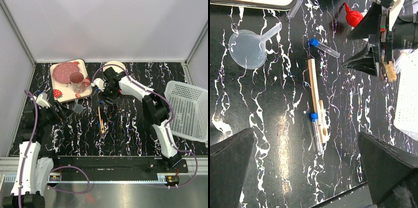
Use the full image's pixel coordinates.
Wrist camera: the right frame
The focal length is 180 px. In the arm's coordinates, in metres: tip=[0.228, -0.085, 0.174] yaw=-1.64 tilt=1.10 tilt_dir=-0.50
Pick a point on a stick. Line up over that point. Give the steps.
Stick: at (315, 92)
Going straight down, the gripper lands at: (238, 127)
Error right in the picture ≈ 0.150 m
Error up in the picture ≈ 0.073 m
Picture right, in the arm's axes = (cos(yaw), sin(yaw)) = (cos(-1.64), sin(-1.64)) = (-0.069, -0.998)
Picture up, in the arm's axes = (-sin(yaw), cos(yaw)) = (0.998, -0.069)
Move = error right × picture right + error up × picture up = 0.150 × (-0.069, -0.998) + 0.073 × (0.998, -0.069) = (0.063, -0.155) m
Target = tip + move = (0.228, -0.085) + (0.063, -0.155) = (0.291, -0.240) m
Length of the move = √(0.063² + (-0.155)²) = 0.167 m
Lined up already (within 0.02 m)? 0.167 ≥ 0.02, so no
